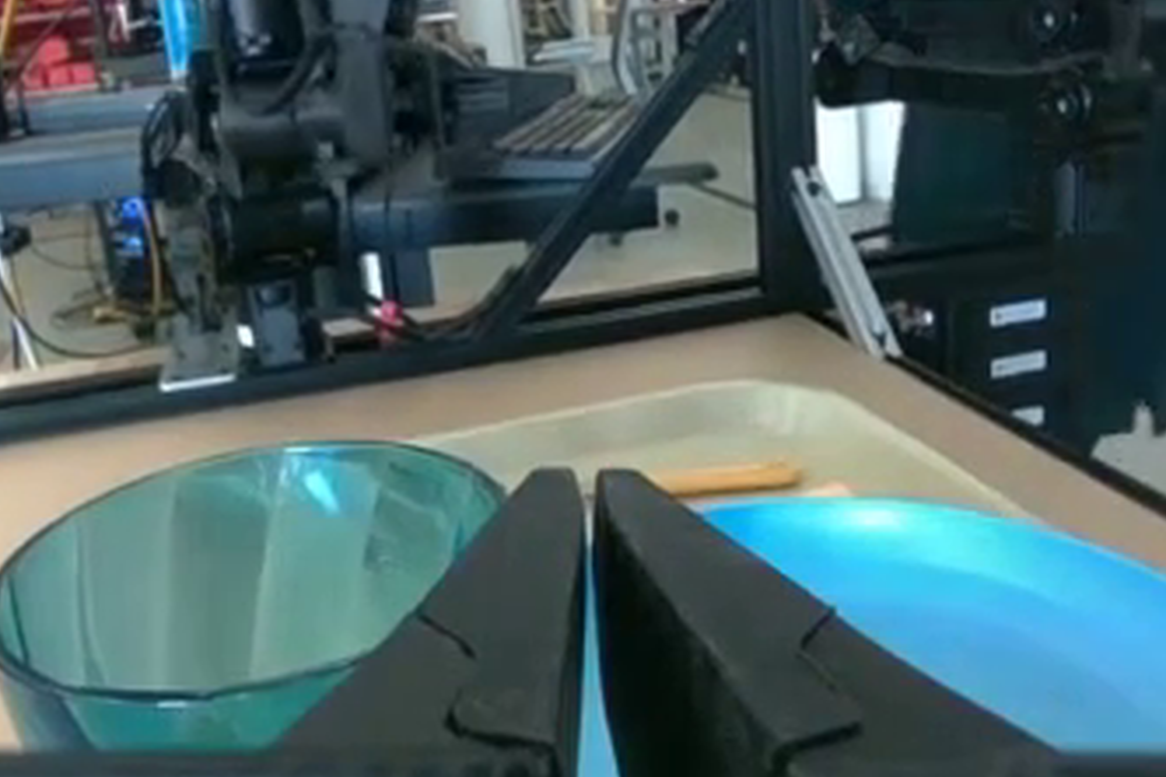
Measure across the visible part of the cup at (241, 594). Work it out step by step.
Real size ~ 9.4 cm
Opposite edges: (6, 691), (502, 488)
Size in pixels = sqrt((502 - 6)**2 + (691 - 488)**2) = 536 px
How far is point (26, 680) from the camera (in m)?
0.167
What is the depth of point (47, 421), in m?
0.777
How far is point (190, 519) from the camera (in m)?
0.232
